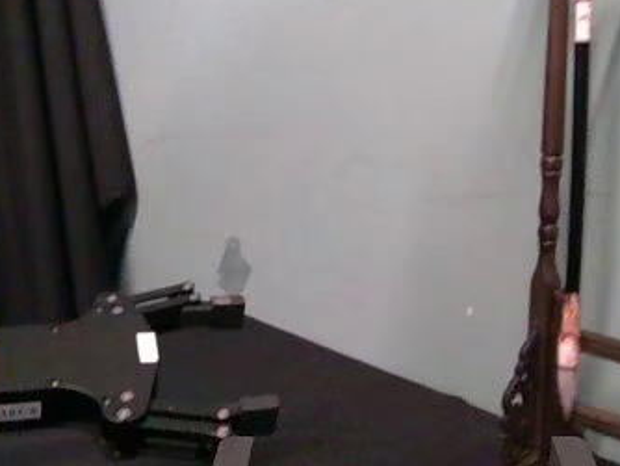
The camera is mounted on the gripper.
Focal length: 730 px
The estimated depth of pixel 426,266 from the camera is 23.0 inches.
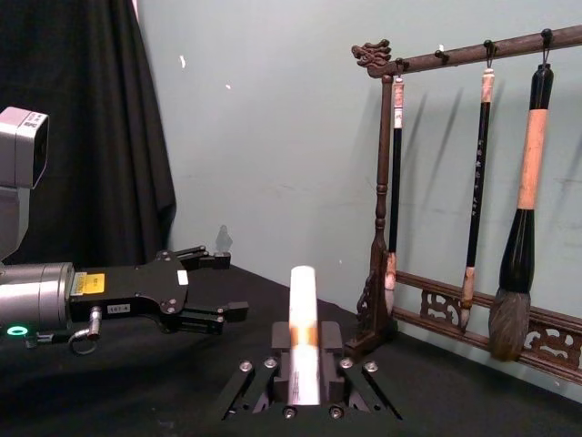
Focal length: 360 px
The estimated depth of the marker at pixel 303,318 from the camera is 6.3 inches.
